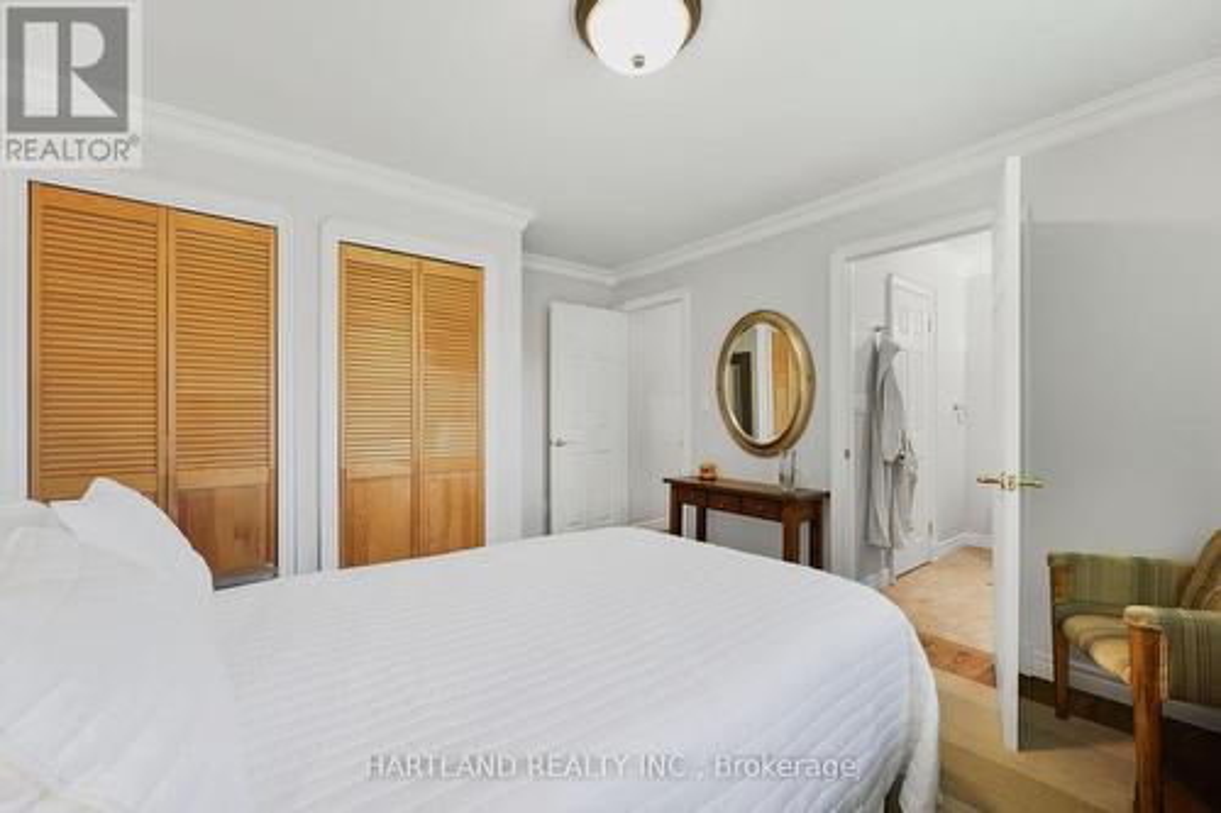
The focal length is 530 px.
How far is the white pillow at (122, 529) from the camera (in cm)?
118.9
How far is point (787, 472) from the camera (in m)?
3.307
